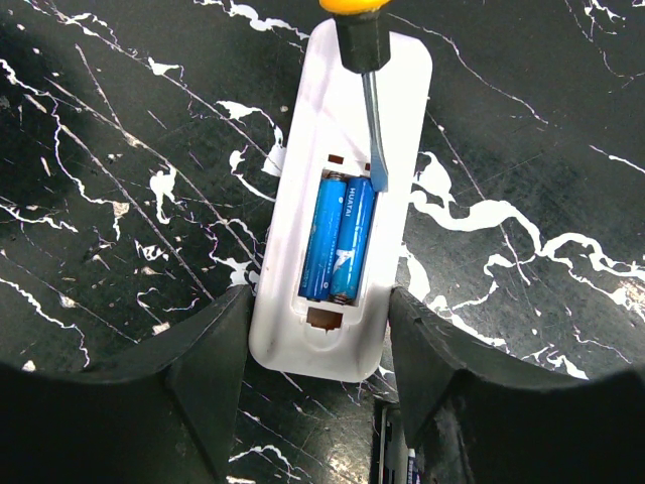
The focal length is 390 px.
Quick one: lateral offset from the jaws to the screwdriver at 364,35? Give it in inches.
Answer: Right 0.5 inches.
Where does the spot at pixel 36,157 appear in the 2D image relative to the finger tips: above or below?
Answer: Above.
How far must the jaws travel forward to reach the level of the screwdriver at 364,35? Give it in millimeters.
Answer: Approx. 23 millimeters.
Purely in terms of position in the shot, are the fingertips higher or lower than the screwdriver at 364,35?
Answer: Lower.
